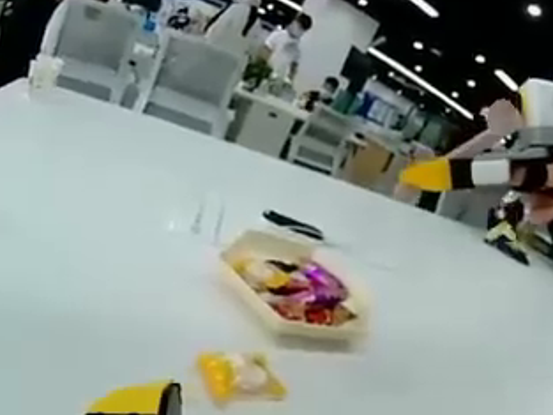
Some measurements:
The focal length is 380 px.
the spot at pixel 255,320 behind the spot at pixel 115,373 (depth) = 142 mm
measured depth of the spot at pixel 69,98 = 830 mm
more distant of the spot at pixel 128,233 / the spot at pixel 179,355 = The spot at pixel 128,233
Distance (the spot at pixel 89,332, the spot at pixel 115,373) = 47 mm
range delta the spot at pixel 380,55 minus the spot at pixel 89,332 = 4758 mm
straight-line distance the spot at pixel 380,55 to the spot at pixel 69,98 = 5060 mm
